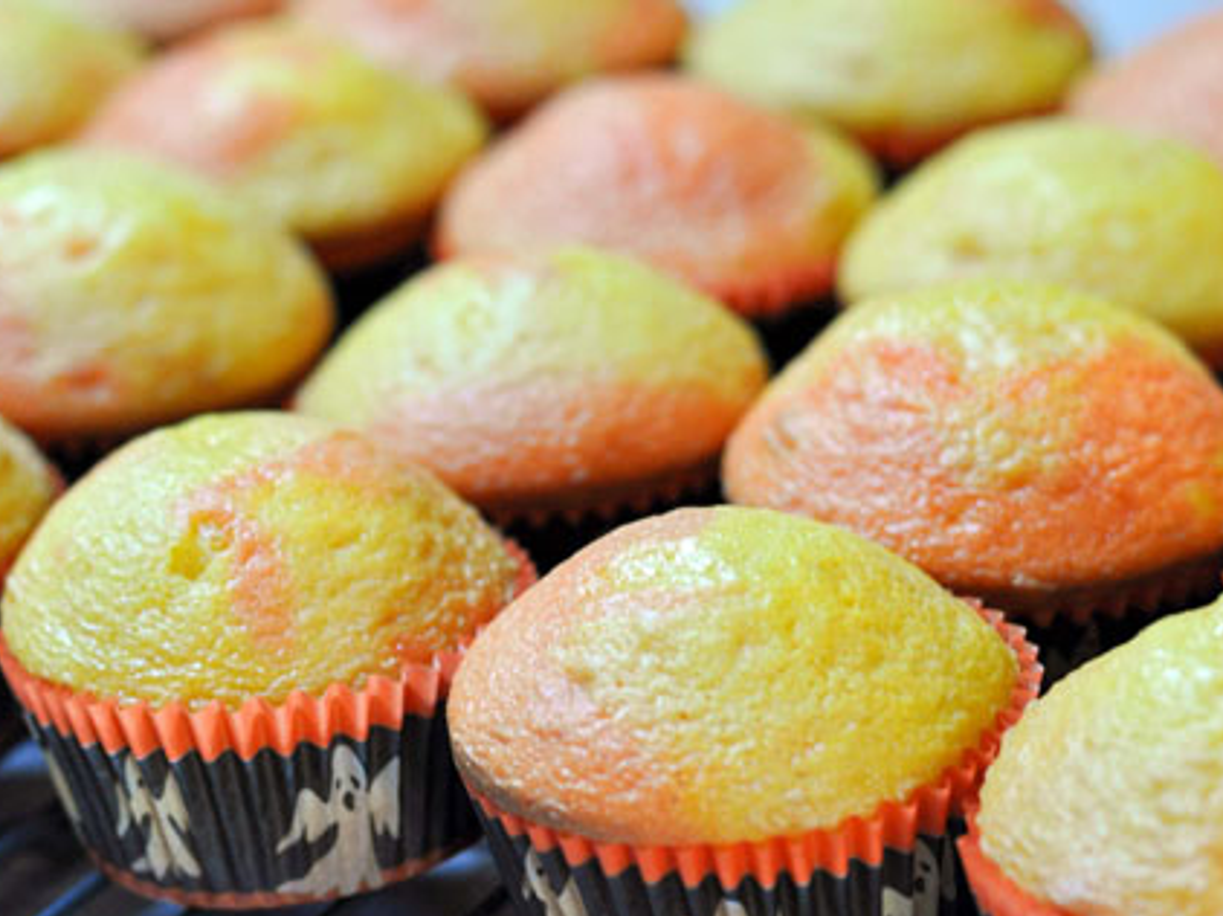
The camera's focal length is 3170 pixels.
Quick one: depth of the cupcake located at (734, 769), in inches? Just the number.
15.4
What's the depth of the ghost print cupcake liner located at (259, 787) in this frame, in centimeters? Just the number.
43.0
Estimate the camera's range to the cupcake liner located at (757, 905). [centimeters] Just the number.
39.5
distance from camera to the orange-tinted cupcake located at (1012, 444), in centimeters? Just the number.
44.5
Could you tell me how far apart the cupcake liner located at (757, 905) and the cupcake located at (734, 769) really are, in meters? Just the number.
0.018
